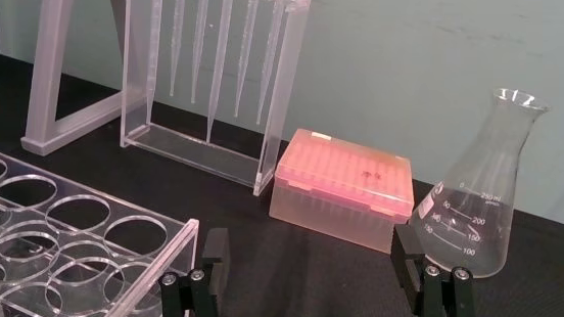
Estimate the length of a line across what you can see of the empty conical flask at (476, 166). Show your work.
Physical size ≈ 15.1 cm
Opposite edges: (449, 270), (498, 89)
Size in pixels = sqrt((498 - 449)^2 + (270 - 89)^2) = 188 px
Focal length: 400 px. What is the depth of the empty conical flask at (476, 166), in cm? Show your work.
Distance = focal length * physical size / size in pixels = 400 * 15.1 / 188 = 32.1 cm
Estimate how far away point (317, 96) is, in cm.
78.8
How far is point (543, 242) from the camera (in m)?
0.396
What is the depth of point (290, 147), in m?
0.365
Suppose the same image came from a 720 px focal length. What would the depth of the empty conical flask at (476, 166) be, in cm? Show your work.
Distance = focal length * physical size / size in pixels = 720 * 15.1 / 188 = 57.8 cm
